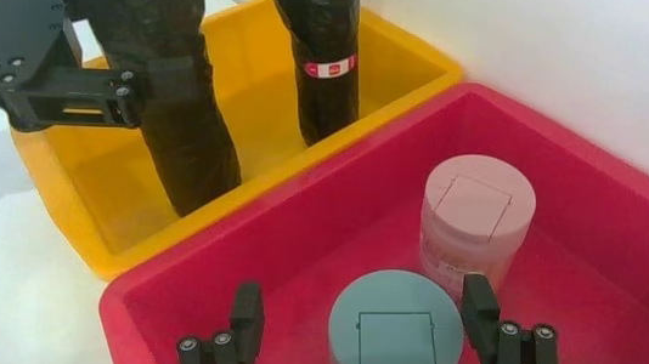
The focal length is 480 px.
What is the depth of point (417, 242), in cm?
29.3
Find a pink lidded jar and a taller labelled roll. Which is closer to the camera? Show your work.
Pink lidded jar: pixel (477, 214), depth ≈ 20.7 cm
Taller labelled roll: pixel (317, 5), depth ≈ 25.7 cm
Compare the depths: 20.7 < 25.7
Closer to the camera: pink lidded jar
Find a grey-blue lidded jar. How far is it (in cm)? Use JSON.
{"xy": [394, 348], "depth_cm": 16.6}
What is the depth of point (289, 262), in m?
0.268
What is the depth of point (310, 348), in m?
0.252
